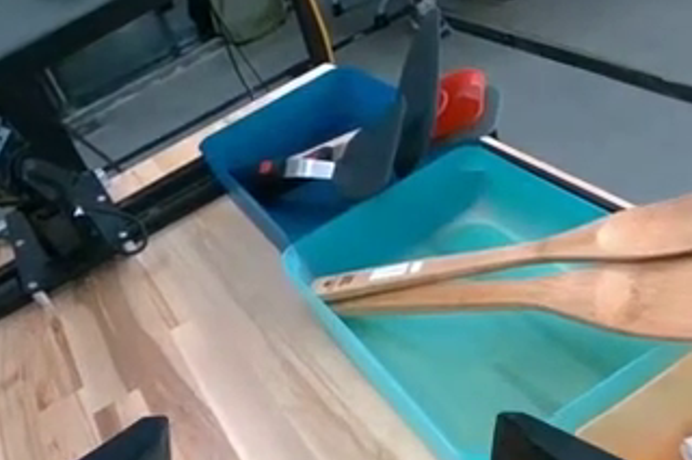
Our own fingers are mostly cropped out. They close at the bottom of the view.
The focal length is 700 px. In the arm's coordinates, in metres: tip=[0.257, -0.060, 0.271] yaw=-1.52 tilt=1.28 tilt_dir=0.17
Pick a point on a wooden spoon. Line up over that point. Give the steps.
Wooden spoon: at (680, 225)
Spot straight below the gripper: below the image
Gap right in the image ≈ 0.155 m
Gap up in the image ≈ 0.259 m
Image right, in the arm's axes = (cos(yaw), sin(yaw)) = (cos(-1.52), sin(-1.52)) = (0.051, -0.999)
Image up, in the arm's axes = (-sin(yaw), cos(yaw)) = (0.999, 0.051)
Move = gap right × image right + gap up × image up = 0.155 × (0.051, -0.999) + 0.259 × (0.999, 0.051) = (0.267, -0.142) m
New position = tip + move = (0.257, -0.060) + (0.267, -0.142) = (0.524, -0.202) m
Length of the move = √(0.267² + (-0.142)²) = 0.302 m
Lined up to begin with (within 0.02 m)? 0.302 ≥ 0.02, so no
